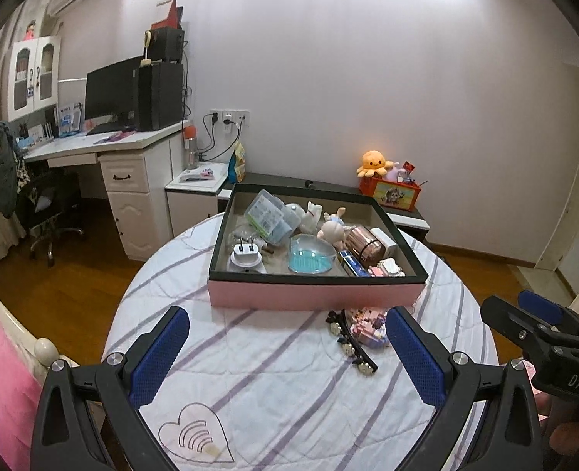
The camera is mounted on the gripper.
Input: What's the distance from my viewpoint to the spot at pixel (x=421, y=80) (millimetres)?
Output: The camera is 1048 mm from the spot at pixel (x=421, y=80).
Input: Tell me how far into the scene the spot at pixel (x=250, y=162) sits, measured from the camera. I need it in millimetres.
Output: I'd say 1419 mm.
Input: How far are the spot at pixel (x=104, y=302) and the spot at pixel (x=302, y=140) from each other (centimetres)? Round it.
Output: It comes to 145 cm.
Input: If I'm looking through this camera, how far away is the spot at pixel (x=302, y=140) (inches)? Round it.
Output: That's 53 in.
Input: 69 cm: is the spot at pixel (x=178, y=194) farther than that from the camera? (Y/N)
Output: Y.
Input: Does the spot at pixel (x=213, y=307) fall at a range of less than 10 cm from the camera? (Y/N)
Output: N.
